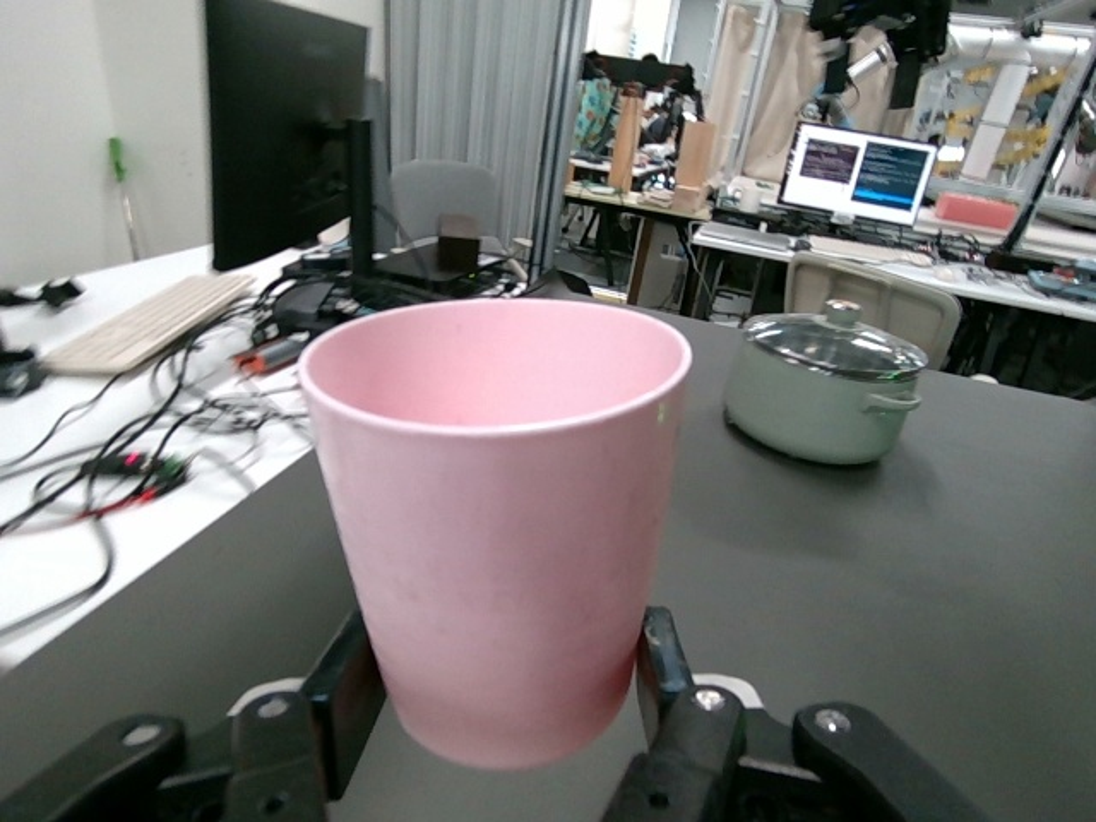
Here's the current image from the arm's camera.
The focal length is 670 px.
<question>If this picture were projected onto a screen, which side would the pot near (824, 384) be on for the audience in front: left or right?</question>
<answer>right</answer>
<question>If a label said the pot near (824, 384) is shorter than the pink cup, would the label be inaccurate?</question>
<answer>yes</answer>
